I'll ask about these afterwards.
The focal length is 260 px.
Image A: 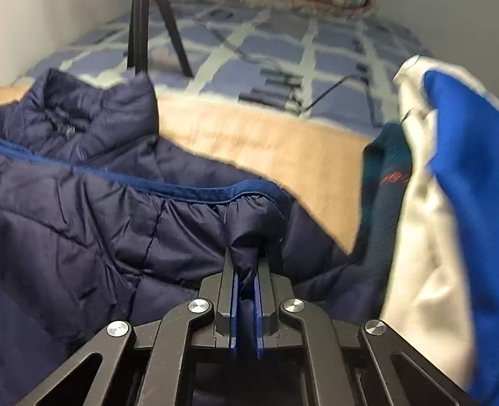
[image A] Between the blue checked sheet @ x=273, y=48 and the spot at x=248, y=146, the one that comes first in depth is the spot at x=248, y=146.
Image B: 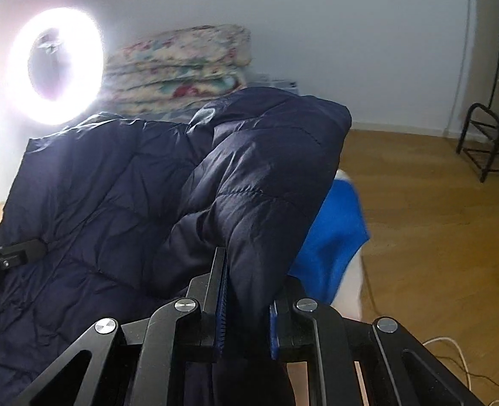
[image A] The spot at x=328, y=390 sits 4.7 centimetres from the camera.
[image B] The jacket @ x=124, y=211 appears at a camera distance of 19.3 centimetres.
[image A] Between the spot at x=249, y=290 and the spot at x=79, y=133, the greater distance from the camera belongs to the spot at x=79, y=133.
